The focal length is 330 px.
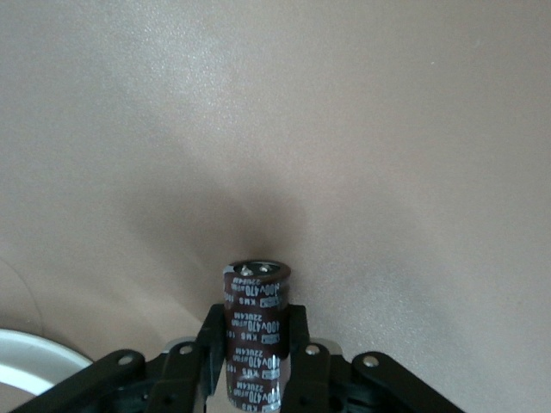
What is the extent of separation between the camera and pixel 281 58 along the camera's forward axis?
0.149 m

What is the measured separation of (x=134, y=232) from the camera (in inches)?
6.15

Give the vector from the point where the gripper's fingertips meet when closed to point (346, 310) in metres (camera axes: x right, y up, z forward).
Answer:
(0.045, 0.011, 0.006)

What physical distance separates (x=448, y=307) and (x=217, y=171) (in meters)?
0.138

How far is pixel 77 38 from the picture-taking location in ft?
0.465

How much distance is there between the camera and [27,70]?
0.467ft

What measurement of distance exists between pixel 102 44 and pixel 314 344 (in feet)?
0.498

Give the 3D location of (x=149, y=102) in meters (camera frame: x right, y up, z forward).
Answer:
(-0.057, 0.048, 0.148)

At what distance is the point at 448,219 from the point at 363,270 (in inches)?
1.95

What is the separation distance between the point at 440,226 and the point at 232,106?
0.118m

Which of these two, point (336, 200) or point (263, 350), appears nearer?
point (263, 350)

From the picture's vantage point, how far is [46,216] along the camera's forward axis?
0.152 metres

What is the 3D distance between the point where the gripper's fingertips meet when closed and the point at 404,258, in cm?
8.3

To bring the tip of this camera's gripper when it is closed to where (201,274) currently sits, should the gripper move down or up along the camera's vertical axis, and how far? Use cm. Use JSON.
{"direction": "up", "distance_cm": 3.1}

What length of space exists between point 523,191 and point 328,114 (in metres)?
0.107

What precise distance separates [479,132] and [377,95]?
5.4cm

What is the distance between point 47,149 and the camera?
14.8cm

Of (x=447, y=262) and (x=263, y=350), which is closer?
(x=263, y=350)

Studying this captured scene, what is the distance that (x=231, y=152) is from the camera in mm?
154

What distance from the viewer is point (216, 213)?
0.518 feet

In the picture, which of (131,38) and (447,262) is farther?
(447,262)

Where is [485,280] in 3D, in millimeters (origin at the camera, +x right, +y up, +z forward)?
(109, -37, 174)

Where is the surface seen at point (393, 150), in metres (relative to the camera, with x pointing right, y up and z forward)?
(0.055, 0.029, 0.159)

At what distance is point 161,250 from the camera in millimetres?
159

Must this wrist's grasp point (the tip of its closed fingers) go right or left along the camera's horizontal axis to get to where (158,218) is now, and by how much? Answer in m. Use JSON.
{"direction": "left", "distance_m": 0.046}
